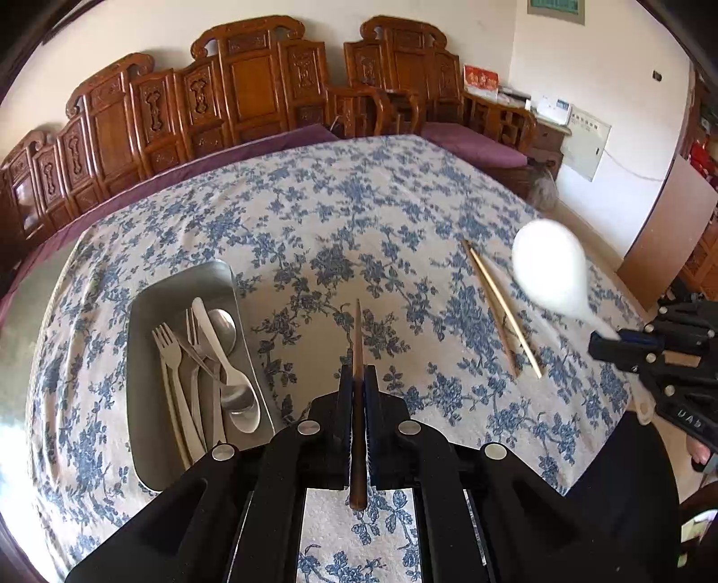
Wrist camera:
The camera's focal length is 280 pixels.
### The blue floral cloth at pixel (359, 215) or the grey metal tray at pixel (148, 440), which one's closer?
grey metal tray

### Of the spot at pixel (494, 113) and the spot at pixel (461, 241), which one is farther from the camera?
spot at pixel (494, 113)

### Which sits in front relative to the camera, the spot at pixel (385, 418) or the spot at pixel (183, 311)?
spot at pixel (385, 418)

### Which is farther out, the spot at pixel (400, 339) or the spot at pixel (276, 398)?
spot at pixel (400, 339)

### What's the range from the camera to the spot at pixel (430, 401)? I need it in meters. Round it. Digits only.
0.22

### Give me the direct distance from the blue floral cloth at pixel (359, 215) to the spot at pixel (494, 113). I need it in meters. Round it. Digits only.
1.29

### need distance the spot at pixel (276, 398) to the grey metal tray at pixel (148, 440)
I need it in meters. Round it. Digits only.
0.12

